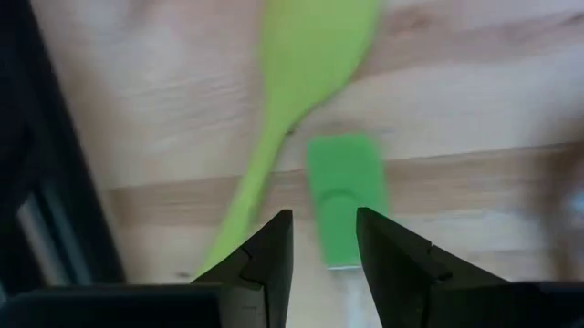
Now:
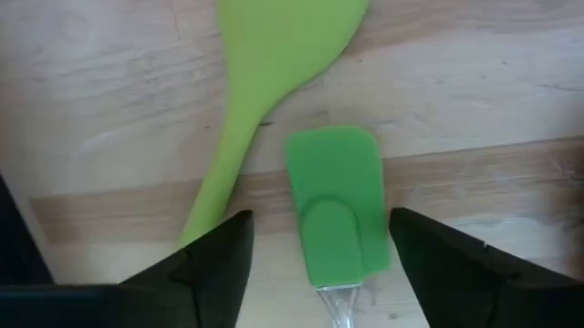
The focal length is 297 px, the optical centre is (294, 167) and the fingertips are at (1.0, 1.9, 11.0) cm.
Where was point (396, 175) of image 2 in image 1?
[394, 174]
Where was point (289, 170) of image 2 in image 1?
[309, 169]
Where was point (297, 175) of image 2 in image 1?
[315, 173]
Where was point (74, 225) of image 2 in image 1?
[140, 211]
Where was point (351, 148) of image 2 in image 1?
[359, 150]
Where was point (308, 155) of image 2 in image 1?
[325, 156]
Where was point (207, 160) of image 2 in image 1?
[245, 160]
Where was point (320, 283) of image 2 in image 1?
[331, 264]
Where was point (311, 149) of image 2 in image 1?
[327, 152]
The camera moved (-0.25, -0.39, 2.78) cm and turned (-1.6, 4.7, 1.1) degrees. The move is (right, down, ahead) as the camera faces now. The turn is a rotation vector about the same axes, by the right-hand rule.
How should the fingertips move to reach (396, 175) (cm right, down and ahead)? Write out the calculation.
Same point in image 1: (394, 174)
Lens distortion: small
Without the rotation = (394, 174) rotated by (1.6, -4.7, -1.1) degrees = (368, 164)
Disparity in x = 368 - 396 = -28 px
Pixels from centre = 368 - 294 = 74 px
Depth = (focal length * move right - pixels from centre * move ahead) / disparity = (297 * (-0.25) - 74 * 2.78) / (-28) = (-74.25 - 205.72) / (-28) = -279.97 / (-28) = 10.0 cm
Right of the camera = (x - centre x) * depth / focal length = (396 - 294) * 10.0 / 297 = 3.4 cm
Down from the camera = (y - centre y) * depth / focal length = (175 - 167) * 10.0 / 297 = 0.3 cm
Offset = (right, down, depth) - fingertips = (3.4, 0.3, 10.0) - (1.0, 1.9, 11.0) = (2.4, -1.6, -1.0) cm
Is that point where the fingertips would close? no
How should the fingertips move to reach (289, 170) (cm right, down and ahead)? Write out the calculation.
Same point in image 1: (309, 169)
Lens distortion: small
Without the rotation = (309, 169) rotated by (1.6, -4.7, -1.1) degrees = (285, 161)
Disparity in y = 161 - 170 = -9 px, too small to triangulate
Depth: about 10.0 cm
Right of the camera = (x - centre x) * depth / focal length = (289 - 294) * 10.0 / 297 = -0.2 cm
Down from the camera = (y - centre y) * depth / focal length = (170 - 167) * 10.0 / 297 = 0.1 cm
Offset = (right, down, depth) - fingertips = (-0.2, 0.1, 10.0) - (1.0, 1.9, 11.0) = (-1.2, -1.8, -1.0) cm
Is that point where the fingertips would close? no
